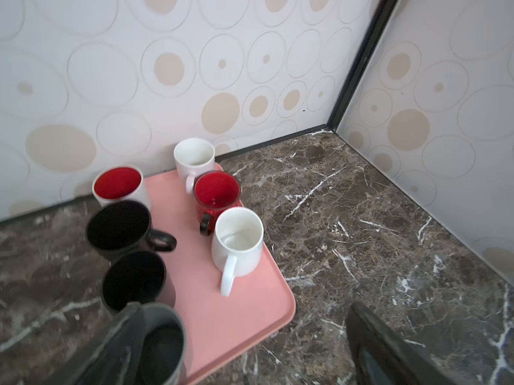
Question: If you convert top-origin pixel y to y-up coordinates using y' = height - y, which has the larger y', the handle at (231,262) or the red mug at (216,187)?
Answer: The red mug

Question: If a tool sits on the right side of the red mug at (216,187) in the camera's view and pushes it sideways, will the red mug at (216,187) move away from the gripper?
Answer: Yes

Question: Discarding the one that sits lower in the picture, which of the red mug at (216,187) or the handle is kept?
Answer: The red mug

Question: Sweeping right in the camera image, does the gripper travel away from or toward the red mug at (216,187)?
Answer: Away from

